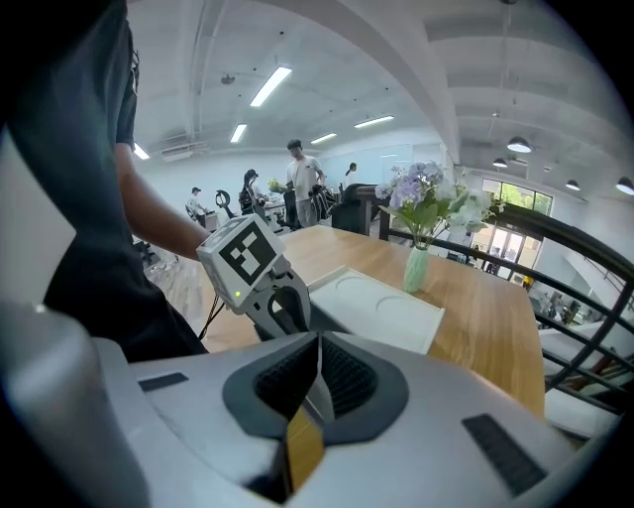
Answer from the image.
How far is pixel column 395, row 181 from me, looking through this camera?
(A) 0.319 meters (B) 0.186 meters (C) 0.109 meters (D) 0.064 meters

(A)

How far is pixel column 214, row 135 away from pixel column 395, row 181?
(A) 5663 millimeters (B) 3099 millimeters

(A)

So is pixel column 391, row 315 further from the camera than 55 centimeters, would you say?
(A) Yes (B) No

(B)

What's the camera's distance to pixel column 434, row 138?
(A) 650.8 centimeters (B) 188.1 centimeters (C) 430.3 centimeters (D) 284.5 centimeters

(D)

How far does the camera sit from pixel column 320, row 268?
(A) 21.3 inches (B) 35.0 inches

(A)

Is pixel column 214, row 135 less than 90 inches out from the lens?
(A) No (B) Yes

(A)

